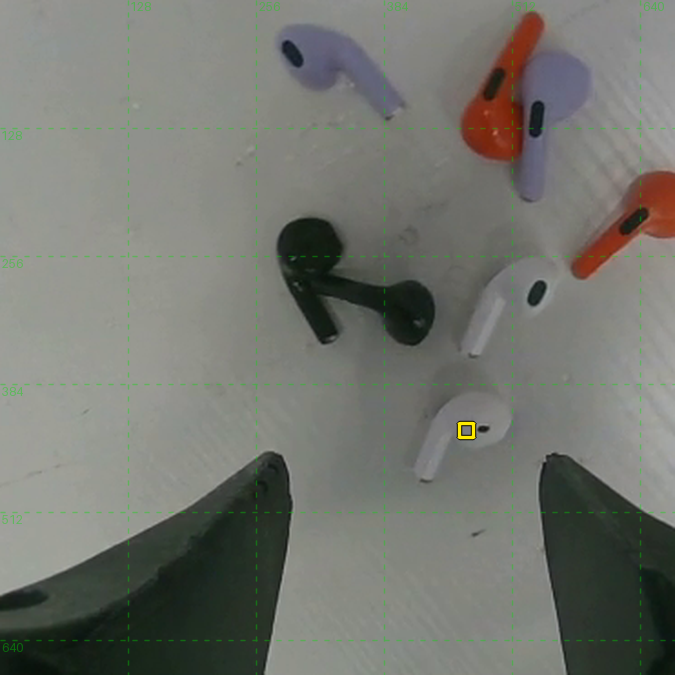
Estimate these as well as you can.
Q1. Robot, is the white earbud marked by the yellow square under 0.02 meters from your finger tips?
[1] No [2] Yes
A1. [1]

